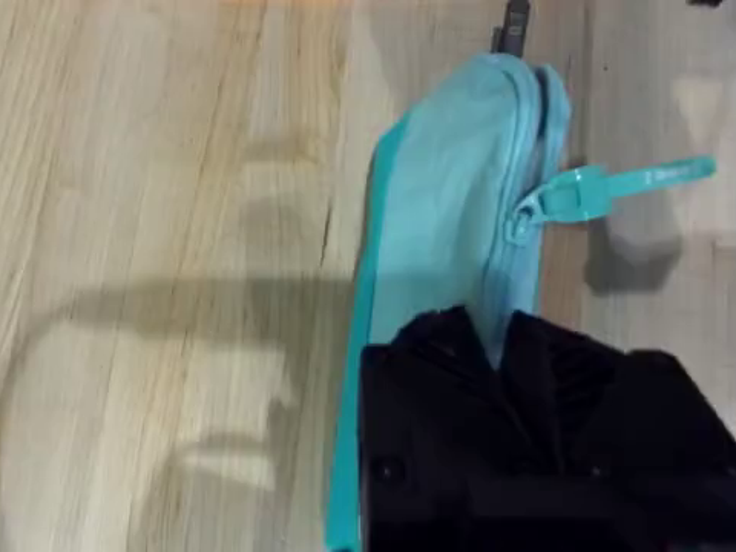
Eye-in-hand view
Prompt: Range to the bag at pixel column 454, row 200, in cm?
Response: The depth is 22.1 centimeters.

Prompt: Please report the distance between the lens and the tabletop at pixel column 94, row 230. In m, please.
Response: It's about 0.266 meters away.

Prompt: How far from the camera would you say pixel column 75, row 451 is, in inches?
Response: Roughly 9.8 inches from the viewpoint.

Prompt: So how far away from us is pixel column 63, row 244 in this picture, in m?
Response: It's roughly 0.263 meters from the lens.

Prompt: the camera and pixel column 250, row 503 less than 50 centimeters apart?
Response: Yes.

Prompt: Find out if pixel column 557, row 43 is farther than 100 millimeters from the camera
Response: Yes.

